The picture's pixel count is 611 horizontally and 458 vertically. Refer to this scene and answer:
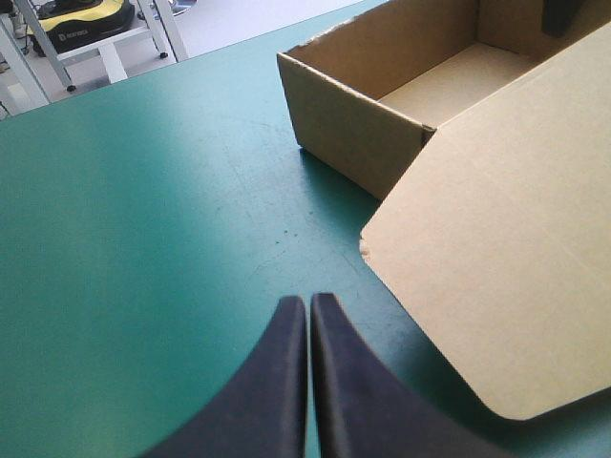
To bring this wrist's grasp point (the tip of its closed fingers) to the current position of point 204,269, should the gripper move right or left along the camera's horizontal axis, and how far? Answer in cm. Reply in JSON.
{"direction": "left", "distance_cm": 8.0}

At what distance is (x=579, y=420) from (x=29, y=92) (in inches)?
75.98

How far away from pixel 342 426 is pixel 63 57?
2978 millimetres

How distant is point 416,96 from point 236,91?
9.00 inches

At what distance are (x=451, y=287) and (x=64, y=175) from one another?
45.4cm

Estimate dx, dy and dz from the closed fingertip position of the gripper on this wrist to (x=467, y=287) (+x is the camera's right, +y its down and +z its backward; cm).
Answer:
(7.6, 0.7, -10.3)

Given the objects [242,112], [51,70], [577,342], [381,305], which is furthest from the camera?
[51,70]

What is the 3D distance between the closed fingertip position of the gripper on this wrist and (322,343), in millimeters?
29

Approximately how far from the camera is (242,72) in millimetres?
640

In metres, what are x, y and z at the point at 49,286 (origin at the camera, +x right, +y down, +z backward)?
(-0.212, 0.069, -0.401)

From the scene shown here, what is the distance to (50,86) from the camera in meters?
2.721

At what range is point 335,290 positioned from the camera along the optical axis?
34.6 centimetres

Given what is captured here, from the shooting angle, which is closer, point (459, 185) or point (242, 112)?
point (459, 185)

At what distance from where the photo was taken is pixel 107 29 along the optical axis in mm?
2818

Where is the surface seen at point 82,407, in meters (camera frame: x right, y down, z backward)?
(-0.143, 0.133, -0.312)

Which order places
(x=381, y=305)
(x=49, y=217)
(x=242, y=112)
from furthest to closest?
(x=242, y=112), (x=49, y=217), (x=381, y=305)

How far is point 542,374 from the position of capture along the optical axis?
0.201 metres

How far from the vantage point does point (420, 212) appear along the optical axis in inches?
9.68

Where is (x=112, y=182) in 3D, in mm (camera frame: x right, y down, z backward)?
(-199, -24, -499)

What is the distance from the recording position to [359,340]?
0.304 feet

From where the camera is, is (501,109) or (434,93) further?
(434,93)

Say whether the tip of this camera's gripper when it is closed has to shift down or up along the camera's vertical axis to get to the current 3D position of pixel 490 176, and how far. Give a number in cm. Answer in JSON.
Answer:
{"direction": "up", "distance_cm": 4.6}

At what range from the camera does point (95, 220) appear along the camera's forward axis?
45.6cm

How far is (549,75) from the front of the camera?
0.249 meters

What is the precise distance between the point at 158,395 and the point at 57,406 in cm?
6.9

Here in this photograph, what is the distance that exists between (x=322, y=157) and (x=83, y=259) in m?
0.236
